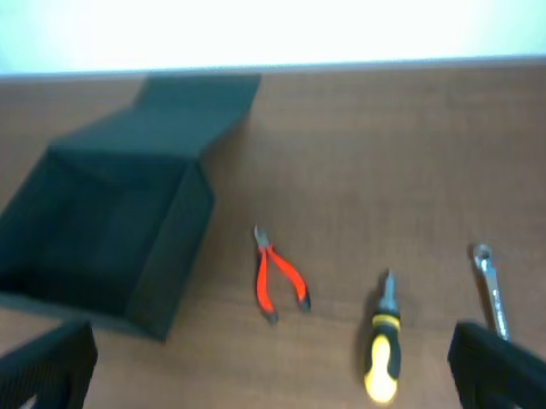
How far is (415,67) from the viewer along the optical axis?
54.9 centimetres

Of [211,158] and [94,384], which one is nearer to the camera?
[94,384]

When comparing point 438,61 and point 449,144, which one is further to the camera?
point 438,61

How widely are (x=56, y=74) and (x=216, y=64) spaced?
312 millimetres

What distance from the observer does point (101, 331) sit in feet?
1.267

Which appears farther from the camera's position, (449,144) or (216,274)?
(449,144)

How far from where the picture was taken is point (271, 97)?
556 mm

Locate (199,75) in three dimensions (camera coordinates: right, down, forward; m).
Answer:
(-0.122, -0.215, 0.612)

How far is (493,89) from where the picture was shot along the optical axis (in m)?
0.503

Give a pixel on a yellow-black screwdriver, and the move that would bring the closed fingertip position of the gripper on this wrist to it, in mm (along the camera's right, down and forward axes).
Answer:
(383, 340), offset (96, 82, 221)

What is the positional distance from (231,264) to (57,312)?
178 millimetres

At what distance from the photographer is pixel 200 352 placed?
36.0cm

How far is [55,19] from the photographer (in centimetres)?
59.2

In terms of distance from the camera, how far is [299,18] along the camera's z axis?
53.4 cm

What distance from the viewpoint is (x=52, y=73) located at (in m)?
0.682

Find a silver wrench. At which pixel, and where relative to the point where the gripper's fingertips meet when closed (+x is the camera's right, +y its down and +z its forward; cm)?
[491, 292], offset (21.1, 5.0, 25.8)

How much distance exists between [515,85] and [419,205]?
248 mm

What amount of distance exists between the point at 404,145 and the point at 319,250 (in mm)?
183

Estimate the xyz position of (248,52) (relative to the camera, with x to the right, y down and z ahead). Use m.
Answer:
(-0.039, -0.245, 0.593)
